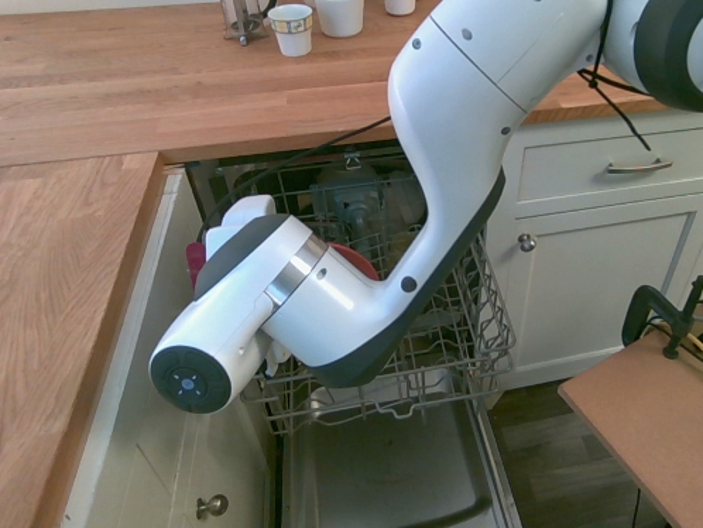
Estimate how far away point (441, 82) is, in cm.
37.3
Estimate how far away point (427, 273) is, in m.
0.452
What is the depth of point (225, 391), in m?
0.445
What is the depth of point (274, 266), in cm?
46.1
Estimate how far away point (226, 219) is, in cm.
60.4
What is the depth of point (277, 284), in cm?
46.0
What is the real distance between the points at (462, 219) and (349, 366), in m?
0.168
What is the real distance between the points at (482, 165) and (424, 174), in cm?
4.3
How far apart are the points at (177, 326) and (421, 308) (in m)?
0.201
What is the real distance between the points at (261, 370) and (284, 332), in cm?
17.5
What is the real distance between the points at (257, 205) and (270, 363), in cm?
18.2
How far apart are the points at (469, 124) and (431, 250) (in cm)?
11.7
